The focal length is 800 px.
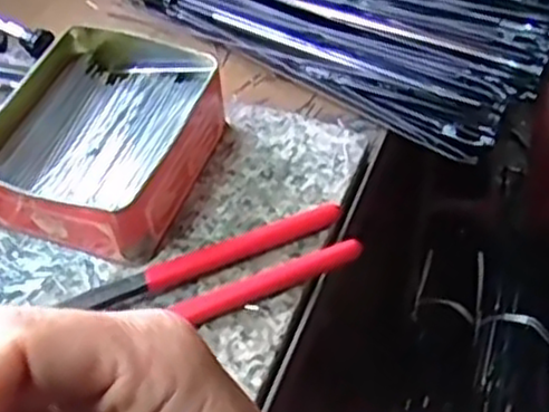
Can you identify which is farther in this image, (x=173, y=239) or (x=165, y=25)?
(x=165, y=25)

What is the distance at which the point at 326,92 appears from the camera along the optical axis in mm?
510

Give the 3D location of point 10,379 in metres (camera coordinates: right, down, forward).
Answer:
(-0.050, 0.033, 0.157)

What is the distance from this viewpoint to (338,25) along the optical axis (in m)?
0.515

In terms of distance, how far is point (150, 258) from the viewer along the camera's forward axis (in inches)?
16.71

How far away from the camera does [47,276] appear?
423 millimetres

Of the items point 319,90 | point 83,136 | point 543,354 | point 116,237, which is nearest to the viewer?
point 116,237

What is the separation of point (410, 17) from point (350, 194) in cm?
13.6

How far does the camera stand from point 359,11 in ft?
1.699

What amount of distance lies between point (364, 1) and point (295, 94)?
75mm

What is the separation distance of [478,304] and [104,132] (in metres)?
0.710

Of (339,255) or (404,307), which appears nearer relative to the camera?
(339,255)

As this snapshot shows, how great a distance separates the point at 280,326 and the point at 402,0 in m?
0.241

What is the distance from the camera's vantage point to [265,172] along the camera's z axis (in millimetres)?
459

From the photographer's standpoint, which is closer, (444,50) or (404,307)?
(444,50)

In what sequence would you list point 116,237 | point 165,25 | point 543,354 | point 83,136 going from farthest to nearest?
point 543,354 > point 165,25 > point 83,136 > point 116,237

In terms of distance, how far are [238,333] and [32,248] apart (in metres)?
0.123

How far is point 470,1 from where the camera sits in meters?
0.504

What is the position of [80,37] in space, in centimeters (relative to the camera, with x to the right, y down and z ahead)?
(-11.2, -9.8, 47.3)

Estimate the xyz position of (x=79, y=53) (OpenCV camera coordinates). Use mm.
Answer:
(-115, -90, 482)

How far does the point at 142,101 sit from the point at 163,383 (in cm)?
30.8

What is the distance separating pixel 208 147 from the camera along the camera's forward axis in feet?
1.519

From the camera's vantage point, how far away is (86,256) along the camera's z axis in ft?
1.401
